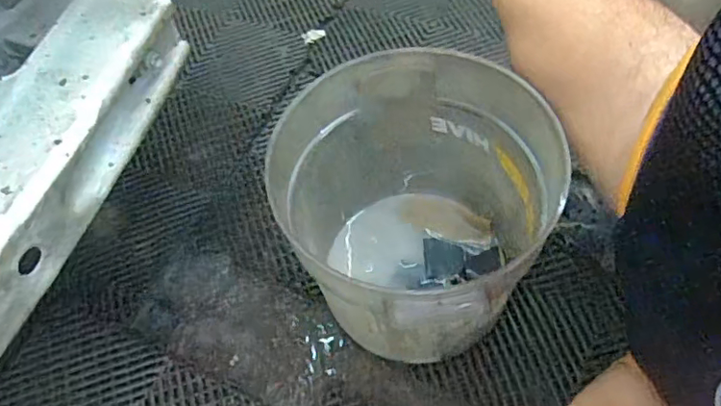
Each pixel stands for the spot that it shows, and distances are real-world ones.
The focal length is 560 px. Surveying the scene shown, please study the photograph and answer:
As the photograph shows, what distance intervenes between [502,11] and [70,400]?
2.451ft

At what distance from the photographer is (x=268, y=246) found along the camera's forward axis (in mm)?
892

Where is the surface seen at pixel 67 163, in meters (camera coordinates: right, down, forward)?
(-0.215, -0.029, 0.412)

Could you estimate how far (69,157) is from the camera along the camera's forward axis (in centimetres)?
41.4

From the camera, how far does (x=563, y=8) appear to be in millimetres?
584

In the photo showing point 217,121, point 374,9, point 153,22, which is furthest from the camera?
point 374,9

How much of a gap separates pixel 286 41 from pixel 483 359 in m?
0.718

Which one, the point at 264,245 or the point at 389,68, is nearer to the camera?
the point at 389,68

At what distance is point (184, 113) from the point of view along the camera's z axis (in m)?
1.047

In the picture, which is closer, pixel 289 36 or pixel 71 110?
pixel 71 110

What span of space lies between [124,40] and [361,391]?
0.528m

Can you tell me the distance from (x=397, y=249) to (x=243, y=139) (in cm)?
36.9

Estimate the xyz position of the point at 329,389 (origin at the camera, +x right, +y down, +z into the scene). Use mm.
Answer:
(-43, 256, 770)

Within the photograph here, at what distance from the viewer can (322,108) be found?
68.8cm

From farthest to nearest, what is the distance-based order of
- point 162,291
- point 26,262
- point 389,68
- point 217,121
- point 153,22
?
point 217,121
point 162,291
point 389,68
point 153,22
point 26,262

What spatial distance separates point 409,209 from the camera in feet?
2.840

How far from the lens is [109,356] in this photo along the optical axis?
2.618ft

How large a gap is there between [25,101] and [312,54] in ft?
2.357

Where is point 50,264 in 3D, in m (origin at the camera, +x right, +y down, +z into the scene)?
(-0.233, 0.046, 0.422)

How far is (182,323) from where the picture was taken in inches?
32.77

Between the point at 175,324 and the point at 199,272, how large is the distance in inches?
3.43

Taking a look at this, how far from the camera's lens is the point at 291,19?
45.09 inches
